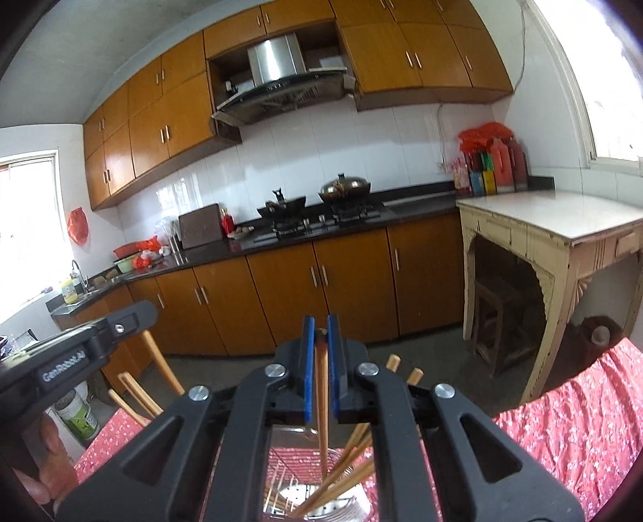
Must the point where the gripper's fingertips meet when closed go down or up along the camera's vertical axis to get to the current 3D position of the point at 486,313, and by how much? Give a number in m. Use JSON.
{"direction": "down", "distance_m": 0.217}

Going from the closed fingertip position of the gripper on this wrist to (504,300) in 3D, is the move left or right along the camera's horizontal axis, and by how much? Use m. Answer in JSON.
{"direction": "right", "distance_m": 0.729}

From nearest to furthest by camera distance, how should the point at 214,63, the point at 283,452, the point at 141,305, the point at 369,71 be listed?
the point at 141,305, the point at 283,452, the point at 369,71, the point at 214,63

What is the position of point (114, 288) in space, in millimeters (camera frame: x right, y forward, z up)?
(-1537, 1360, -196)

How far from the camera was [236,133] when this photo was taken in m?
1.562

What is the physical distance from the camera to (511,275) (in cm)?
91.3

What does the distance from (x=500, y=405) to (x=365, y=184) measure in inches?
52.41

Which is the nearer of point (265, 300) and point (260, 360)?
point (265, 300)

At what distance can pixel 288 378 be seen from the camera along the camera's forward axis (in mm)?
77

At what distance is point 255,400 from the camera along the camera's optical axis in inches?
2.49

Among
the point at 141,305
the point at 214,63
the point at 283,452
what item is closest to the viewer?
the point at 141,305

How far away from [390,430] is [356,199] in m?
1.404

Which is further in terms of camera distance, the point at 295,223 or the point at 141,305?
the point at 295,223

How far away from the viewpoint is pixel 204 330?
1.502 meters

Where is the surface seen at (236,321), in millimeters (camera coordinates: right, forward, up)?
(-523, 1444, -370)

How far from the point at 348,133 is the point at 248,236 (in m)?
0.995

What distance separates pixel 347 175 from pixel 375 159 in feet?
0.781

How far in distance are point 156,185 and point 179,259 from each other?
88.0cm

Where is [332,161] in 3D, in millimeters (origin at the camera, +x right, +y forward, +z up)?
(80, 1632, 705)

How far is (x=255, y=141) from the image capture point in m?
1.635

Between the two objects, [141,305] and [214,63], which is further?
[214,63]

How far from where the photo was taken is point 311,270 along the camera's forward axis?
4.210 feet

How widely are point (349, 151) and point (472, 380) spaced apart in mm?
1593

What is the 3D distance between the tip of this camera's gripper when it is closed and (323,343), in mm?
17

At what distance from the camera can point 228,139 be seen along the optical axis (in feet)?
4.771

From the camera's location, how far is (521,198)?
842 millimetres

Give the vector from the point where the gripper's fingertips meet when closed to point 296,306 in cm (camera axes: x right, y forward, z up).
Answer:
(-13.7, 123.5, -21.4)
